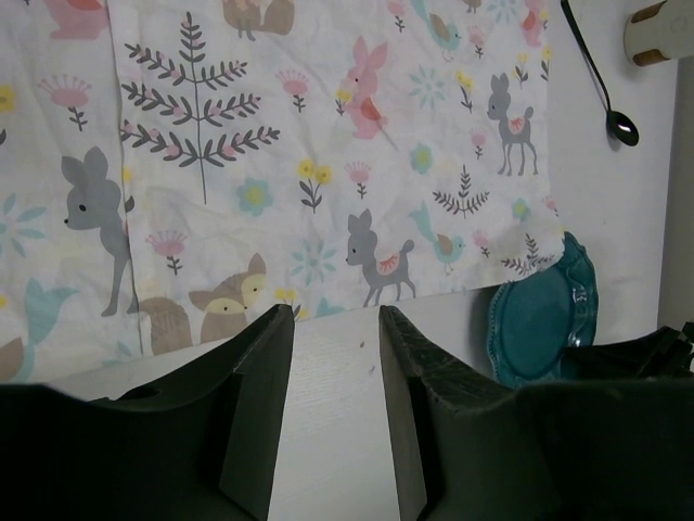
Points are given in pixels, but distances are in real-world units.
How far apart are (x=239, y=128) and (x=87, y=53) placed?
0.307 ft

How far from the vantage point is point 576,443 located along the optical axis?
3.1 centimetres

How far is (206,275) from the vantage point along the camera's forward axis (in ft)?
0.946

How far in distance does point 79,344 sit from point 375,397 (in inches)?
9.32

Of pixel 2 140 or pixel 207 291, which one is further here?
pixel 207 291

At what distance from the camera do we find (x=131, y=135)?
0.256m

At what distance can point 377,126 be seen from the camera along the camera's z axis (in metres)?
0.350

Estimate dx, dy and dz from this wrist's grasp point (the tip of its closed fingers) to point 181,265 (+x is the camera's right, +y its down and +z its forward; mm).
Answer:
(-105, -17, 130)

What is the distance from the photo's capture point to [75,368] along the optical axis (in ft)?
0.830

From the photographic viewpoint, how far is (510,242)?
17.97 inches

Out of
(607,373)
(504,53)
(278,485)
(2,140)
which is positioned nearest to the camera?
(2,140)

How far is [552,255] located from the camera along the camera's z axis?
1.587 ft

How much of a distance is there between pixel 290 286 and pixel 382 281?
87 millimetres

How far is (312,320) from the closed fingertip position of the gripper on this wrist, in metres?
0.192

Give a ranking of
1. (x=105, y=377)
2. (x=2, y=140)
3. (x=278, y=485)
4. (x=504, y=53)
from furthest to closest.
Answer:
1. (x=504, y=53)
2. (x=278, y=485)
3. (x=105, y=377)
4. (x=2, y=140)

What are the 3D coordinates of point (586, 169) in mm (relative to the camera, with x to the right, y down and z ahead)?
(293, -120, 522)

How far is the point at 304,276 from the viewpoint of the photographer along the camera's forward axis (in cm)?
32.8

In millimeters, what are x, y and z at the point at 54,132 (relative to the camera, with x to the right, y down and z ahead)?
(-166, -75, 236)

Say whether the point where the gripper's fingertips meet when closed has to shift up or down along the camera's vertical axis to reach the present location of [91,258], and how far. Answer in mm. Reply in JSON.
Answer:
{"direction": "up", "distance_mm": 21}

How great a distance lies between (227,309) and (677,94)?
0.732m

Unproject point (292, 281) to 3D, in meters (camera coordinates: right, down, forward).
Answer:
(-0.044, 0.011, 0.324)

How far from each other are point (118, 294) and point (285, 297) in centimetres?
11.3

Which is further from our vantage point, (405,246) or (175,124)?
(405,246)

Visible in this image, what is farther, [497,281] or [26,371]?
[497,281]

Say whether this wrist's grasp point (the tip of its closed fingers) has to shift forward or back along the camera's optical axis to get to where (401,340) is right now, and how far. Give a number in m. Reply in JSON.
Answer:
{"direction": "back", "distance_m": 0.044}

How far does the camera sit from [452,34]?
384mm

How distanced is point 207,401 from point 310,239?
264 millimetres
